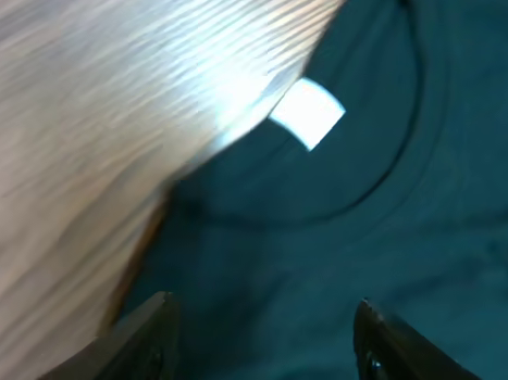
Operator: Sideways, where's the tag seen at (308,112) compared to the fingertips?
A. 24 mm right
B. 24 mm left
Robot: A. 24 mm right
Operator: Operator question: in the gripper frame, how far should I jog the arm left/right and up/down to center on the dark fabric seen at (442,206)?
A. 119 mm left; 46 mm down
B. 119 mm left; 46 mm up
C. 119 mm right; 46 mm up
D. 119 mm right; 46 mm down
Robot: D. 119 mm right; 46 mm down
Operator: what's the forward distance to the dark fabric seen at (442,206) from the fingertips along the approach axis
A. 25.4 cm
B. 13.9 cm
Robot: B. 13.9 cm
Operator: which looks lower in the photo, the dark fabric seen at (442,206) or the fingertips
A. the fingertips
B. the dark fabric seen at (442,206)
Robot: A. the fingertips
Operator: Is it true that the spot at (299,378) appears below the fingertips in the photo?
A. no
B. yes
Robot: B. yes
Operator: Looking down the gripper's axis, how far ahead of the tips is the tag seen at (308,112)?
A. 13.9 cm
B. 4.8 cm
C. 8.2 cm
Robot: A. 13.9 cm
